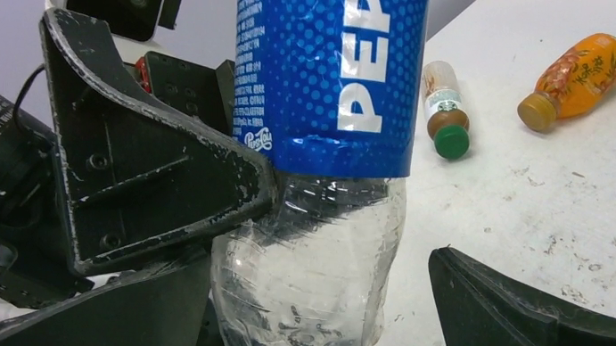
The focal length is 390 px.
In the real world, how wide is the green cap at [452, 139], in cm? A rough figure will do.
4 cm
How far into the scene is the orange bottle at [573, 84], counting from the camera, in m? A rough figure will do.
0.42 m
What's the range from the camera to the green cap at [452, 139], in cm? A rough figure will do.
46 cm
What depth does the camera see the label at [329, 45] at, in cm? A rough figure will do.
9 cm
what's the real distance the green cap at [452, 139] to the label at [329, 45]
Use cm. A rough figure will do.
40 cm
